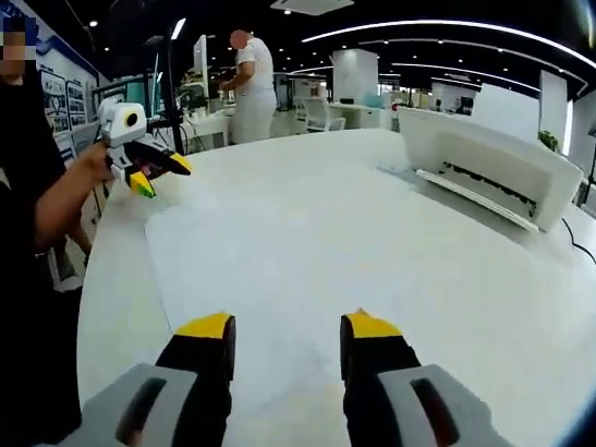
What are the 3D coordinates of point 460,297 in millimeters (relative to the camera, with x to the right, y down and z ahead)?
(158, 73, 173)

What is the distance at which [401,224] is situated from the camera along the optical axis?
0.950 ft

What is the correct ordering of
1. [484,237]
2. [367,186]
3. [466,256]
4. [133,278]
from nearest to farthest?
[133,278] < [466,256] < [484,237] < [367,186]

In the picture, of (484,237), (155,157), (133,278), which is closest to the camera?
(133,278)

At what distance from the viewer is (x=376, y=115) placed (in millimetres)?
3165

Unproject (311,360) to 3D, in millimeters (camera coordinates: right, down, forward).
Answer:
(10, 95, 139)

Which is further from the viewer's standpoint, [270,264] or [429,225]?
[429,225]

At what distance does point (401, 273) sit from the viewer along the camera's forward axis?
0.211 metres

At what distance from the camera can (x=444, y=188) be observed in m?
0.402

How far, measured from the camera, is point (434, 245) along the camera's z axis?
24.4cm

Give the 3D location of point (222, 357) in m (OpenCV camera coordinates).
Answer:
(-0.027, 0.049, 0.070)

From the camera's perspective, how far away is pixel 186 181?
0.439 meters

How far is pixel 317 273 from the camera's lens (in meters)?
0.216

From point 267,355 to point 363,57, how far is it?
6232 millimetres

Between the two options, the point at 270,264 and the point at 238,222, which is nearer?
the point at 270,264

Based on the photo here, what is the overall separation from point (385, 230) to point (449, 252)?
8.9 centimetres

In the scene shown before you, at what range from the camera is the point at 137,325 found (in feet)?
0.488

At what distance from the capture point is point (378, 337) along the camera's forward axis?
3.13 inches

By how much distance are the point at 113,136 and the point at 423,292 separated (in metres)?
0.459

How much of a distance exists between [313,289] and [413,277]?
0.102m

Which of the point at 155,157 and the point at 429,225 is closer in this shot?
the point at 429,225

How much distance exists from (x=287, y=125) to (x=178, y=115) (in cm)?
410.9

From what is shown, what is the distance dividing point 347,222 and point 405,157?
1.406 ft
